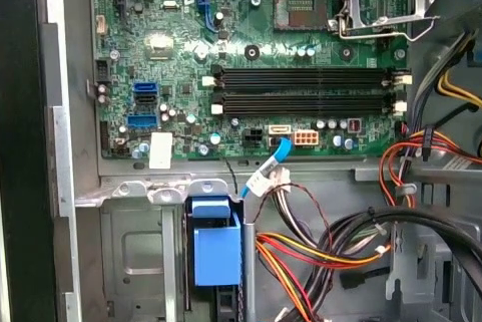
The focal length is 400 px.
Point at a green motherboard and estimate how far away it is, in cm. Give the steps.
Pixel: (219, 51)
Endpoints: (94, 57), (405, 57)
Apparent size = 405 − 94 = 311 px
Real size ≈ 24.6 cm
Distance from the camera = focal length × real size / apparent size = 400 × 24.6 / 311 = 31.6 cm
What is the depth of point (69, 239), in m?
0.166
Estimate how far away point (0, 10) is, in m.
0.148
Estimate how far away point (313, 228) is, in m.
0.338
